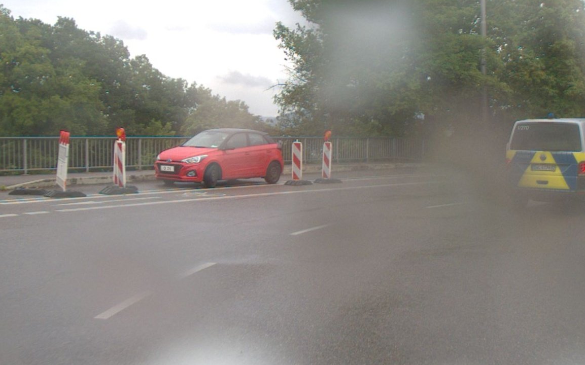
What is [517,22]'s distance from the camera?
4140 cm

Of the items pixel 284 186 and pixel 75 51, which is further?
pixel 75 51

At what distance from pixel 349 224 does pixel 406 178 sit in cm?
1328

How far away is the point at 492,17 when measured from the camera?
43676 mm

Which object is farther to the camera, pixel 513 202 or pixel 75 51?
pixel 75 51

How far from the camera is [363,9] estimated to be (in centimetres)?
3472

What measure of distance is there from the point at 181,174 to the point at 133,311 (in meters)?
14.1

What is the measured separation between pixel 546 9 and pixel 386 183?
1899 cm

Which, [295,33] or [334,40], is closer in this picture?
[334,40]

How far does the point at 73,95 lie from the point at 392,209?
178 feet

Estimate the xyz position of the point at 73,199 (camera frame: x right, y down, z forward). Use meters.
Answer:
(-4.63, 0.35, 17.31)

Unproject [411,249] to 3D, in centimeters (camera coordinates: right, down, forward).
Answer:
(166, 88, 1144)

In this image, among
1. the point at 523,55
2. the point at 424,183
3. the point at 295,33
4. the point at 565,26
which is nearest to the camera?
the point at 424,183

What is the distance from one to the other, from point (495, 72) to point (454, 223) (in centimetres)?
2481

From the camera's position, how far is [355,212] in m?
16.2

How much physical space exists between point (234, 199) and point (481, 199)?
6078 millimetres

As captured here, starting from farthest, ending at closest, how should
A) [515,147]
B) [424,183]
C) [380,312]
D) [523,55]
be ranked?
[523,55], [424,183], [515,147], [380,312]

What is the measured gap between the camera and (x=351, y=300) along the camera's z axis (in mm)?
7805

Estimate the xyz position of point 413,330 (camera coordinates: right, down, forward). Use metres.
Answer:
(1.00, 1.17, 6.86)

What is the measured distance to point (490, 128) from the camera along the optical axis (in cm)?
3972

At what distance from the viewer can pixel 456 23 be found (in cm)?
4124

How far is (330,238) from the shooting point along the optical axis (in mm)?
12328

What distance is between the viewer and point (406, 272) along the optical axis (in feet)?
31.8
